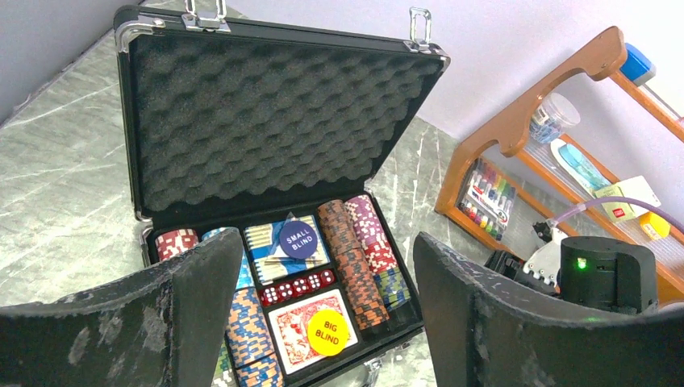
- Which of the point at (148, 190) and the point at (294, 206) is the camera farther from?
= point at (294, 206)
- which of the point at (170, 320) and the point at (380, 21) does the camera see from farther away
= point at (380, 21)
- How far from the camera would you say the point at (314, 270) is? (in cm)
= 42.0
- Compute the depth of the point at (544, 141) in camera coordinates. (in cm)
= 53.9
- Let me know the depth of the point at (18, 197). (in cm)
= 34.0
- dist the point at (294, 206) to the point at (148, 190)? (in cm)
= 16.3
